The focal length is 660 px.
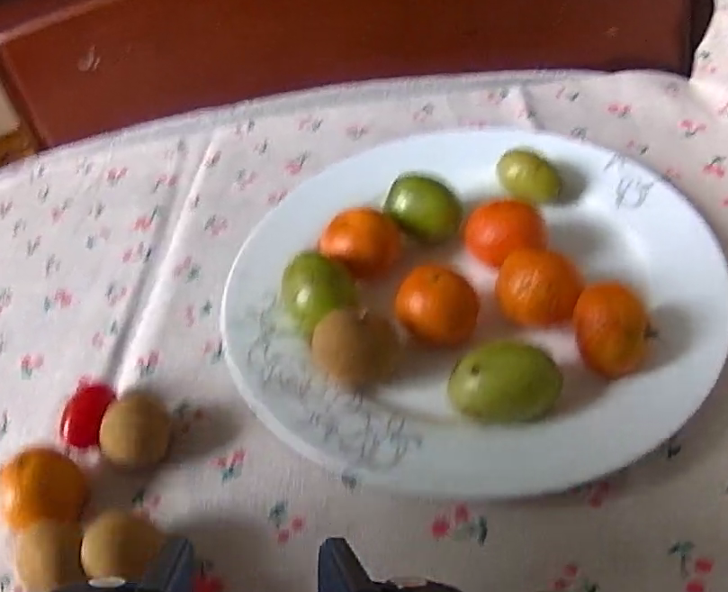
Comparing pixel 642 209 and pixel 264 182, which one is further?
pixel 264 182

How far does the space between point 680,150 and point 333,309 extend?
22.0 cm

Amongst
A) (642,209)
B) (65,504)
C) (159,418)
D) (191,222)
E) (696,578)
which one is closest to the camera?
(696,578)

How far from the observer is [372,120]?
387mm

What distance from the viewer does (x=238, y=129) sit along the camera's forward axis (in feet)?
1.32

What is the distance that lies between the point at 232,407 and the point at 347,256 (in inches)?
2.94

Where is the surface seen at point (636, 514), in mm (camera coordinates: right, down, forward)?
(88, 65, 190)

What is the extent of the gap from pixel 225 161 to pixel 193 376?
0.16m

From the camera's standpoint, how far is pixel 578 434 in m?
0.20

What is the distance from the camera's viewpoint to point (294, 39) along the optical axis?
0.38 metres

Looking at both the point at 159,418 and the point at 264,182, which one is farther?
the point at 264,182

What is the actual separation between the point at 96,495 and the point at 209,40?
0.28 m

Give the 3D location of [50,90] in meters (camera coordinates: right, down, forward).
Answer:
(-0.198, -0.142, 0.391)

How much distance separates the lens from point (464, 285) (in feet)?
0.78

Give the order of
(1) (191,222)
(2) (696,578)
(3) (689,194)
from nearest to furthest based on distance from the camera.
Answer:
(2) (696,578) → (3) (689,194) → (1) (191,222)

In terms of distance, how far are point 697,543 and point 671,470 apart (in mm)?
28

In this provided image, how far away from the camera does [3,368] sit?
11.38 inches

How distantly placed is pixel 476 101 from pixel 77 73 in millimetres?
246

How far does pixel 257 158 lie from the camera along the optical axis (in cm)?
37.8

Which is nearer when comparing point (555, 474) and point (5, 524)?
point (555, 474)

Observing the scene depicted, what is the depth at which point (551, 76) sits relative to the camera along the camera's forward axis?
382 mm

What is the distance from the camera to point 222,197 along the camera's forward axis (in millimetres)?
352

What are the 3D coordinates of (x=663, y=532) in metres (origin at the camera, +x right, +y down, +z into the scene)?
(0.096, 0.069, 0.184)
